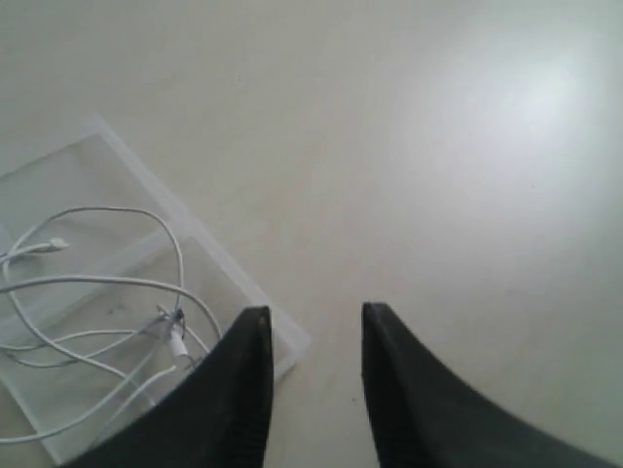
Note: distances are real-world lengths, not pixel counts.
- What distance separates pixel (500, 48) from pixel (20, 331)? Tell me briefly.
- About 40.9 cm.
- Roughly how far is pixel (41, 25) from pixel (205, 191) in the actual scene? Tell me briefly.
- That's roughly 17.9 cm.
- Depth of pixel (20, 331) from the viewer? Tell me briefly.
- Roughly 22.1 cm.
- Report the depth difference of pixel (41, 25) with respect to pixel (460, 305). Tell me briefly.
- 6.5 cm farther.
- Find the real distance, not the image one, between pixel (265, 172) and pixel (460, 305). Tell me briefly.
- It comes to 13.9 cm.
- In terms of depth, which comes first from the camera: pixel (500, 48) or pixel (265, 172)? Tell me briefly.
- That would be pixel (265, 172).
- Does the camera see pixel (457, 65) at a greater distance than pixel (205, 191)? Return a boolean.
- true
